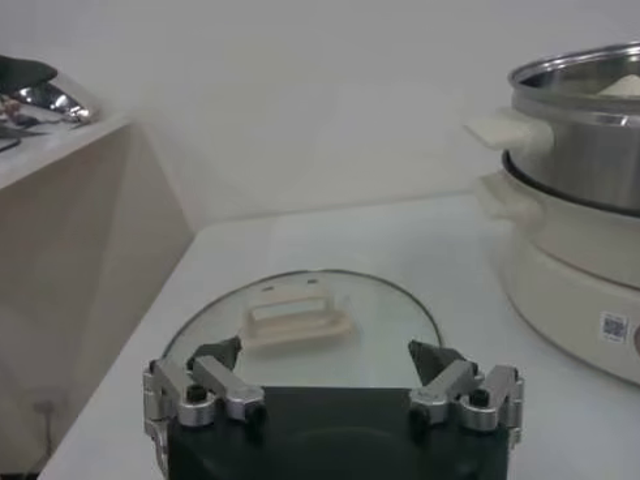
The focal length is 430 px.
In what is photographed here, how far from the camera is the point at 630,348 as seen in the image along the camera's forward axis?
320mm

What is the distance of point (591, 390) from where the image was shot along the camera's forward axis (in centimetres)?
34.4

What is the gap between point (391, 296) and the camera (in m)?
0.486

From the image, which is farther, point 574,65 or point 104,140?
point 104,140

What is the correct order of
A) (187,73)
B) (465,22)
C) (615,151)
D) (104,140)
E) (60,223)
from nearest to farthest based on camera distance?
(615,151)
(465,22)
(187,73)
(104,140)
(60,223)

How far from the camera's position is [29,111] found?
60.9 centimetres

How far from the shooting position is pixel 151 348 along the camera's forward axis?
46.7 centimetres

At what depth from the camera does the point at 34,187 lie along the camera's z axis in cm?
74.8

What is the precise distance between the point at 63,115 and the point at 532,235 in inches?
24.86

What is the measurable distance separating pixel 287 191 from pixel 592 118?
0.501 meters

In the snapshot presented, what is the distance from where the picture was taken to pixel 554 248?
34.8cm

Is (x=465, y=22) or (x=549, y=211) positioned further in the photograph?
(x=465, y=22)

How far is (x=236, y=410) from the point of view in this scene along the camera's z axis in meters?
0.145

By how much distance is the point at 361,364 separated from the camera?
1.326 ft

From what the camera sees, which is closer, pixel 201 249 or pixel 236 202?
pixel 201 249

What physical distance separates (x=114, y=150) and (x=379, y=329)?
1.788 feet

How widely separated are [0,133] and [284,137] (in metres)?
0.422

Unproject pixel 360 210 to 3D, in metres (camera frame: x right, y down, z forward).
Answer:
(0.065, -0.047, 0.700)

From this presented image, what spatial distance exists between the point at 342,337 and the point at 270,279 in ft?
0.478

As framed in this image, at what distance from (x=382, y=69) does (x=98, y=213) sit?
0.550 metres

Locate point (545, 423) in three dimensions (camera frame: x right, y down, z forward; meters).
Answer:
(0.171, 0.138, 0.325)

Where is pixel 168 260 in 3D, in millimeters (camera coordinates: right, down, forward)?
(-285, 38, 799)

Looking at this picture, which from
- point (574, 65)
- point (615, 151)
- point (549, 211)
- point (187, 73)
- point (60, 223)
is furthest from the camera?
point (60, 223)
